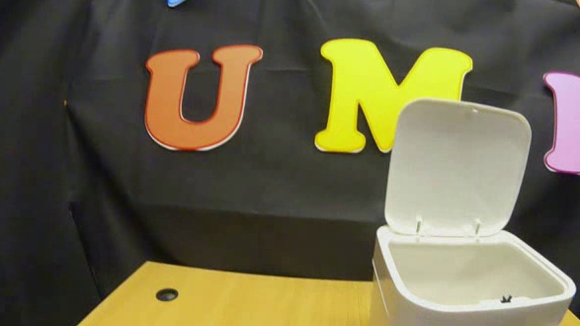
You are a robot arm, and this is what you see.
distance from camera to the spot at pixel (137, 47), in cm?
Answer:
Roughly 75.4 cm
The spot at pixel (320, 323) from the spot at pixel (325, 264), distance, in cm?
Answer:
Roughly 22.2 cm
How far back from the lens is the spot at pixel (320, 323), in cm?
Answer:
Roughly 51.1 cm
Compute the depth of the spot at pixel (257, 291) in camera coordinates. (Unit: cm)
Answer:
Roughly 62.5 cm
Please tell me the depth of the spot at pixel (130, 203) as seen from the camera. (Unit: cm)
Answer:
Roughly 77.6 cm
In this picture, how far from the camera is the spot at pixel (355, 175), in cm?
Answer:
Roughly 69.6 cm
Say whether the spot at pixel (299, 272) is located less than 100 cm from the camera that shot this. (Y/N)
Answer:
Y
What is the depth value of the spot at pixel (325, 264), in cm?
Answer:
Roughly 72.2 cm
